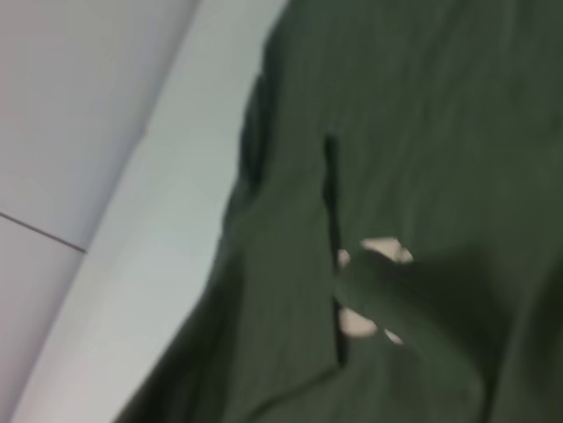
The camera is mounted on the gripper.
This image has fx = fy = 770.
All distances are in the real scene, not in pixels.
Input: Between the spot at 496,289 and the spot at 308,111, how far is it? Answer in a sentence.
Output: From the spot at 308,111 to the spot at 496,289 it is 11.3 in.
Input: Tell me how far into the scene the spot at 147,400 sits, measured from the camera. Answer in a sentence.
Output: Measured from the camera, the spot at 147,400 is 18.6 in away.
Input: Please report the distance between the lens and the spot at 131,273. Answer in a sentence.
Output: From the viewpoint of this photo, the spot at 131,273 is 29.7 in away.
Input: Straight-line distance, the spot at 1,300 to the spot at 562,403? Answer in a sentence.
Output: The distance separating the spot at 1,300 and the spot at 562,403 is roughly 30.1 in.
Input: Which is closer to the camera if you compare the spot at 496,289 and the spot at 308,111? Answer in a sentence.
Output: In this photo, of the spot at 496,289 and the spot at 308,111, the one closer to the camera is the spot at 496,289.
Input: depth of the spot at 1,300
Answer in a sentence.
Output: The spot at 1,300 is at a depth of 35.5 in.
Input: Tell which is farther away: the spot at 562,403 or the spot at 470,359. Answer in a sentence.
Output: Between the spot at 470,359 and the spot at 562,403, the one that lies farther from the camera is the spot at 470,359.
